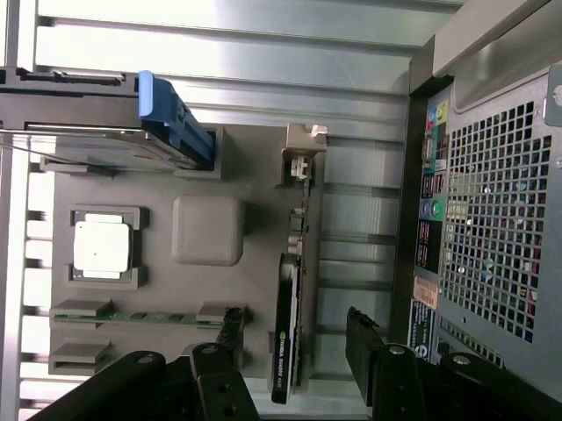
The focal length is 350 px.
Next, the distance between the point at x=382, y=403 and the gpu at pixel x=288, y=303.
134 mm

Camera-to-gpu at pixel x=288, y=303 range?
209 mm

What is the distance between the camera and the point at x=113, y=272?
266 mm

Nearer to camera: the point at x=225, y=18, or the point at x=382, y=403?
The point at x=382, y=403

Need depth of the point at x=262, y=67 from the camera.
286 mm

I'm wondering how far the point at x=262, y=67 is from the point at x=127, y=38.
114 mm

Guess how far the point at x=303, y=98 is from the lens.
288 mm

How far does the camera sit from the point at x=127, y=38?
283 mm

